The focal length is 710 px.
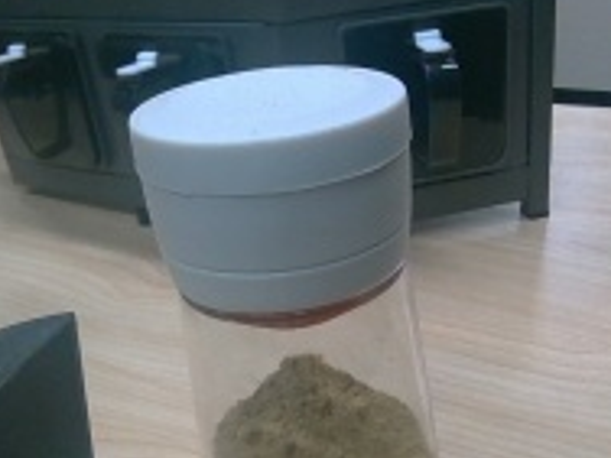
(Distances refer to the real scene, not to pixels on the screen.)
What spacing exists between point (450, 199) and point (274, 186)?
0.912 ft

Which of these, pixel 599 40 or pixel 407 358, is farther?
pixel 599 40

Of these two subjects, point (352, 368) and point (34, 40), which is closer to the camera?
point (352, 368)

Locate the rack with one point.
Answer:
(258, 53)

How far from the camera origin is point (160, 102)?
15.3cm

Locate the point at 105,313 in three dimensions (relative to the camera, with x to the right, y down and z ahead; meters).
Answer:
(-0.101, 0.044, 0.369)

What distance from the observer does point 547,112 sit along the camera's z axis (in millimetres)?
372

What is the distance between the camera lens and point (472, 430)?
0.248m

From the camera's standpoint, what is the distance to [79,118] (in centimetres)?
46.4

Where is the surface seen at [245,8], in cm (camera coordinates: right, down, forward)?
(-2.7, -10.2, 34.4)

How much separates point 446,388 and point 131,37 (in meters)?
0.257

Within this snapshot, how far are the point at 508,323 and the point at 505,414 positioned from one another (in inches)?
2.54

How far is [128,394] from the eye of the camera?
299 mm

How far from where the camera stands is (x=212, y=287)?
0.141m

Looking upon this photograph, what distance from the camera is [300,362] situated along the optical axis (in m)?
0.147

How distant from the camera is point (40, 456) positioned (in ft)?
0.262

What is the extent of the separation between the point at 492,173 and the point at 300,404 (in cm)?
26.6

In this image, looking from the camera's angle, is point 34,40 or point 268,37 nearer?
point 268,37
